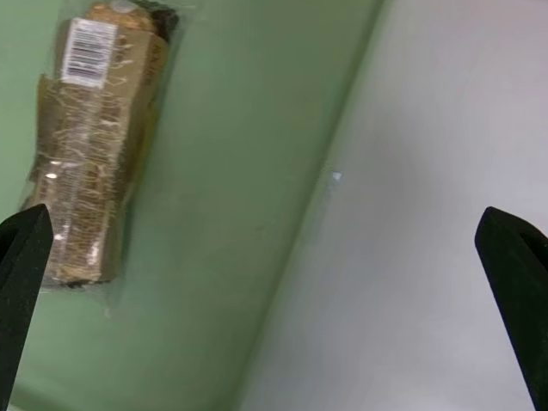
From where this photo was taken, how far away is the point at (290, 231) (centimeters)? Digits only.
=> 22.7
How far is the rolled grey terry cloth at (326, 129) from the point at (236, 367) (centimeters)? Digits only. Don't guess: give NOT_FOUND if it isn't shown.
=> NOT_FOUND
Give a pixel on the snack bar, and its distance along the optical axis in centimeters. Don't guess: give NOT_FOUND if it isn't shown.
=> (97, 144), 20.8 cm
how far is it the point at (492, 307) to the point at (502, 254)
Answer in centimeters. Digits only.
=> 11.6
